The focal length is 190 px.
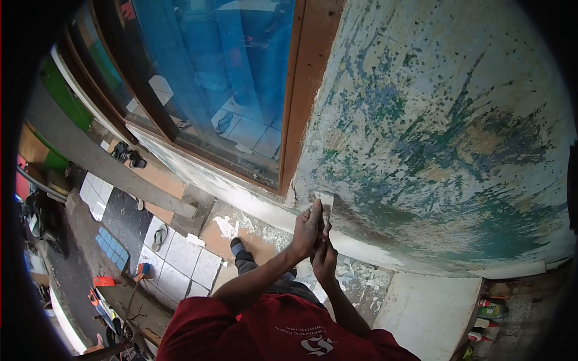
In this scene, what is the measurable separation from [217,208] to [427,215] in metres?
1.448

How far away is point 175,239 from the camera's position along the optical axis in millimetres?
1296

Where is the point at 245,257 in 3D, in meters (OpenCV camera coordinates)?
(-0.378, 0.491, 1.188)

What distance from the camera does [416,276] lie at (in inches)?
40.99

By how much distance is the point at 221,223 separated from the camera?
4.551ft

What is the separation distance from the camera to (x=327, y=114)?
0.182m

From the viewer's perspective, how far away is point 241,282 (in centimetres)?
34.3

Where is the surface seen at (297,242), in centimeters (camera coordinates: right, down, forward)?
(-0.3, 11.4, 36.9)

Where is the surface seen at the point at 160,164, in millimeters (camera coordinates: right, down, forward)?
(-1354, -213, 1419)

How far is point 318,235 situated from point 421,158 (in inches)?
10.53

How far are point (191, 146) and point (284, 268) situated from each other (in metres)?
0.541

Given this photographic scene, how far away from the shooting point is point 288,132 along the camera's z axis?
270 millimetres

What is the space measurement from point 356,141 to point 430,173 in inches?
4.04

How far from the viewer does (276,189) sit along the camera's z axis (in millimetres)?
580

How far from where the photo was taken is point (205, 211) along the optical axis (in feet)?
4.428

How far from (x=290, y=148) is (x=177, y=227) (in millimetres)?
1513

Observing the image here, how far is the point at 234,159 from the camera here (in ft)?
1.933

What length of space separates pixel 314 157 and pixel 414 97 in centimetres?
17.2
